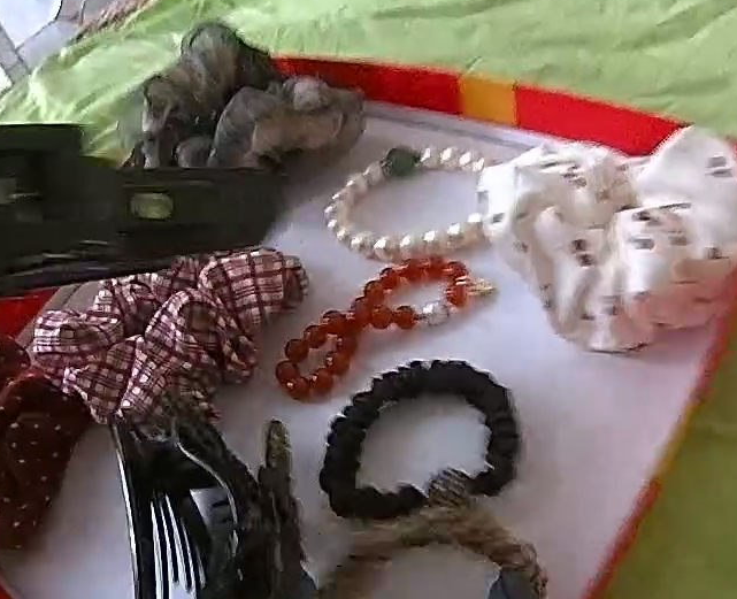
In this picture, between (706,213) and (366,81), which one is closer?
(706,213)

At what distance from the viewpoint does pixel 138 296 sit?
23.2 cm

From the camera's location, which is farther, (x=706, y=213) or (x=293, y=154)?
(x=293, y=154)

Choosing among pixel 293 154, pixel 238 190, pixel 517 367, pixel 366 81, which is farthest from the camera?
pixel 366 81

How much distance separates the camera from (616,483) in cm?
17.8

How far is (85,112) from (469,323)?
324 millimetres

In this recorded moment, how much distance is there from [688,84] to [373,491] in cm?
23.9

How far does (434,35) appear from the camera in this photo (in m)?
0.375

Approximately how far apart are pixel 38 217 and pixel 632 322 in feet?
0.533

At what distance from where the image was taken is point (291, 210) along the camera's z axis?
0.971ft

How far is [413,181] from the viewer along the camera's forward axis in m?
0.288

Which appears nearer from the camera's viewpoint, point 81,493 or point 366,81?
point 81,493

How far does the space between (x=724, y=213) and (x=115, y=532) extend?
0.216 m

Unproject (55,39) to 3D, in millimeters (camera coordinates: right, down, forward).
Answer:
(-477, -414, 964)

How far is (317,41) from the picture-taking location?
401 mm

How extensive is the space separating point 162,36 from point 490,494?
0.461 metres

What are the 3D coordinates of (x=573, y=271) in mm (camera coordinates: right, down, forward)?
(59, -9, 200)

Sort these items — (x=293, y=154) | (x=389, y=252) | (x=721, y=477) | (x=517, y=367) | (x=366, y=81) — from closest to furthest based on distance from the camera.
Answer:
(x=721, y=477) < (x=517, y=367) < (x=389, y=252) < (x=293, y=154) < (x=366, y=81)

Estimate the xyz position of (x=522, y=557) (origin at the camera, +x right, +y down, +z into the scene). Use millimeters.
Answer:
(39, 65, 169)

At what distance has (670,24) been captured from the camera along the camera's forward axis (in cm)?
33.5

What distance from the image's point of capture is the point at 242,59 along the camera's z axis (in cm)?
30.6

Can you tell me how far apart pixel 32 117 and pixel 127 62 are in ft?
0.263

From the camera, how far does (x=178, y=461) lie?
0.187 m
